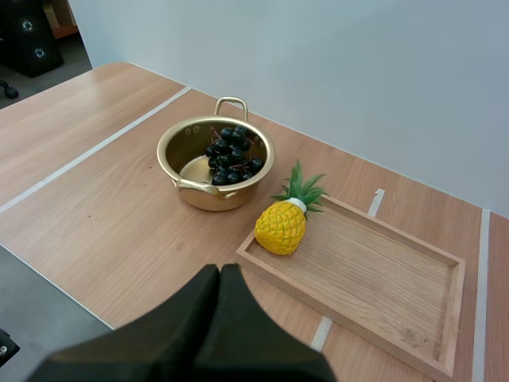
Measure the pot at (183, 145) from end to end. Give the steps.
Real size ≈ 15.8 cm
Endpoints: (194, 117), (246, 202)
Size in the image = sqrt((246 - 194)^2 + (202 - 117)^2) = 100 px
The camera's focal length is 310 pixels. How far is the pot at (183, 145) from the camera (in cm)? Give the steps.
Distance from the camera = focal length * real size / size in the image = 310 * 15.8 / 100 = 49.0 cm
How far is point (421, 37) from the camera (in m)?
0.404
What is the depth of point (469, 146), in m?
0.458
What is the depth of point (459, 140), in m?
0.461
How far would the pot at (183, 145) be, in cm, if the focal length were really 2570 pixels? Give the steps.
Distance from the camera = focal length * real size / size in the image = 2570 * 15.8 / 100 = 406.1 cm
